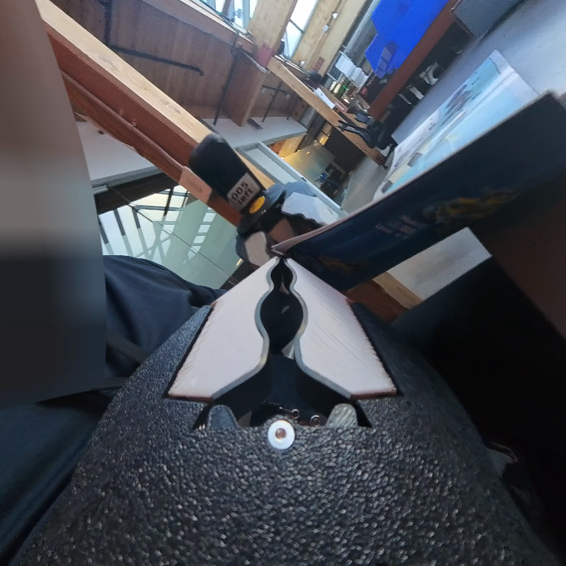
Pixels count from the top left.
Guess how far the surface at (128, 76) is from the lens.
80.6 cm

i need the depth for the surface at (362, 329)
8.5 cm

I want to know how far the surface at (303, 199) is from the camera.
22.6 cm

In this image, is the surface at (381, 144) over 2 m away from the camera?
yes

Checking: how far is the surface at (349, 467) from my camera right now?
4.7 cm

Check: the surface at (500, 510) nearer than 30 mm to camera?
no

